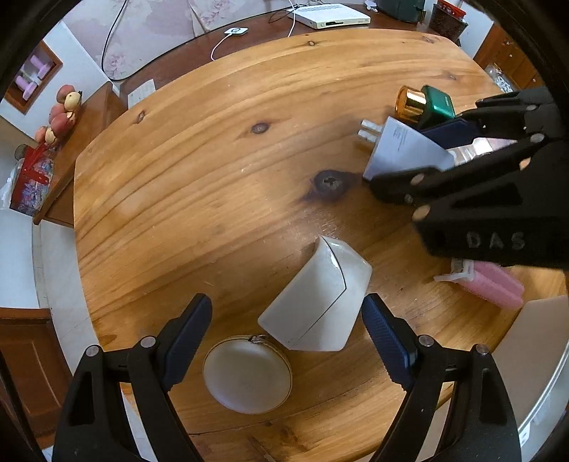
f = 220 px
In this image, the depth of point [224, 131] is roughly 15 centimeters.
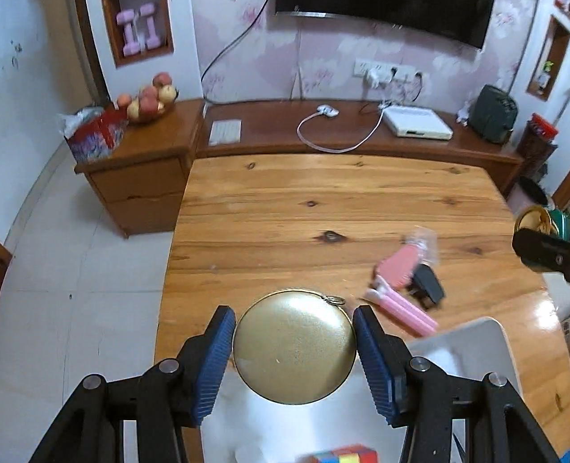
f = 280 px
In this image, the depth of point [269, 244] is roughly 39 centimeters.
